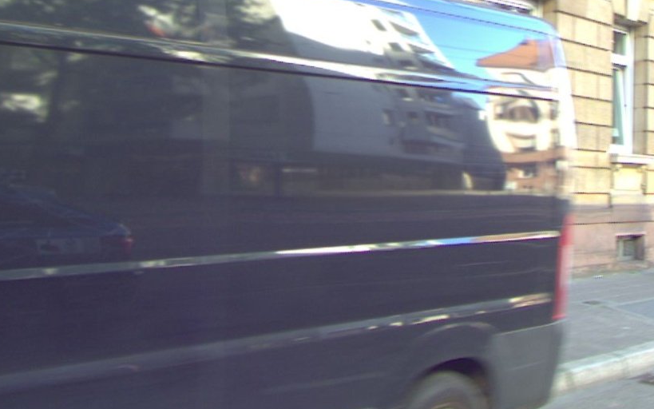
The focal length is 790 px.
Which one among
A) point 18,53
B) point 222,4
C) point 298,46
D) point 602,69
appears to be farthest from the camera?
point 602,69

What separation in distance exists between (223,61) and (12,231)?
97cm

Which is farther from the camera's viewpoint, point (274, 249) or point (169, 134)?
point (274, 249)

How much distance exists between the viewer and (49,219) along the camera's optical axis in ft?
8.01

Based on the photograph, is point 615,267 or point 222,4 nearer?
point 222,4

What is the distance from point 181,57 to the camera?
9.14ft

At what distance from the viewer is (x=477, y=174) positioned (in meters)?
3.79

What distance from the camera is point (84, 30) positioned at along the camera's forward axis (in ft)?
8.30

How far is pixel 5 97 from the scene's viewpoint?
2.35 metres

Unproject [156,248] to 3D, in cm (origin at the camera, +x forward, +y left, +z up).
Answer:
(270, 59, -15)

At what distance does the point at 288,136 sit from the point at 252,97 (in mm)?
211

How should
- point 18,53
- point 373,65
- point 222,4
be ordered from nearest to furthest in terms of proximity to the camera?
1. point 18,53
2. point 222,4
3. point 373,65

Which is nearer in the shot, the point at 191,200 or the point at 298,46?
the point at 191,200

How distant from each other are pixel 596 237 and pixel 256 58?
1015cm

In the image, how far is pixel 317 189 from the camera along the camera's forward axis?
317 cm

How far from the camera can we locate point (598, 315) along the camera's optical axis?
8575 mm

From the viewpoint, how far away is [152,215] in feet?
8.81

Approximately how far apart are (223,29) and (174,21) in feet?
0.68

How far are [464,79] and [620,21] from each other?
1050 centimetres

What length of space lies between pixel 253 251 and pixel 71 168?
78 cm

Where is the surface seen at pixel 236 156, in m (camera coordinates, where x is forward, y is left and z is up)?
(2.91, 0.34, 0.17)

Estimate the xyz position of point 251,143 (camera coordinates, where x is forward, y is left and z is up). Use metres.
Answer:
(2.95, 0.29, 0.22)

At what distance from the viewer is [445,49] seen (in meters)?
3.67
